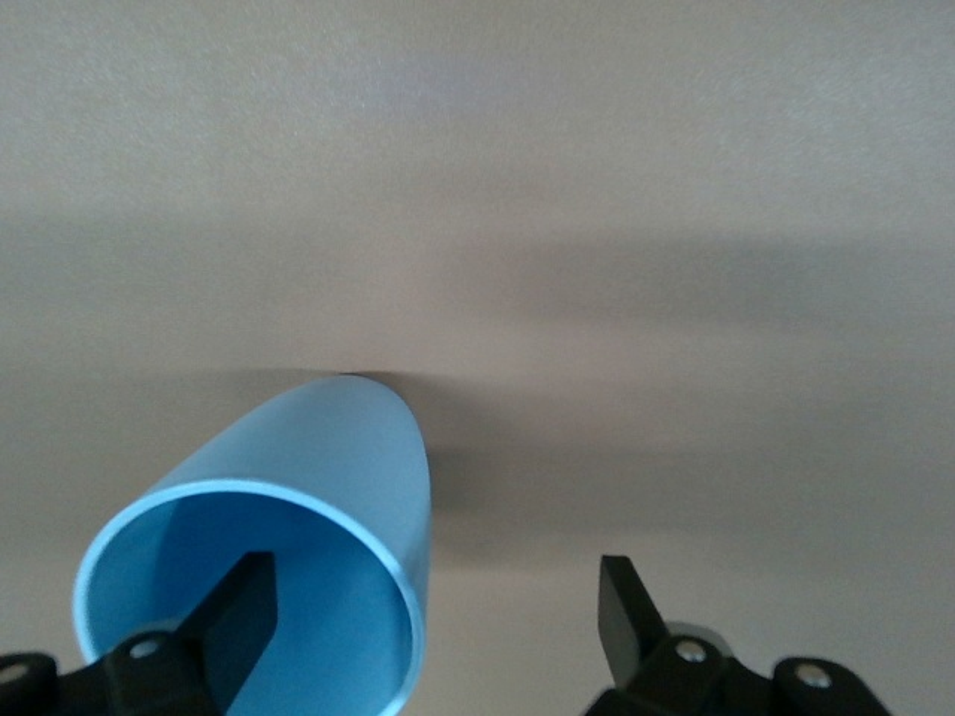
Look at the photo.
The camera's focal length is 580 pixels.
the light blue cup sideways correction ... 26 millimeters to the left.
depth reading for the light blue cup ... 126 millimeters.
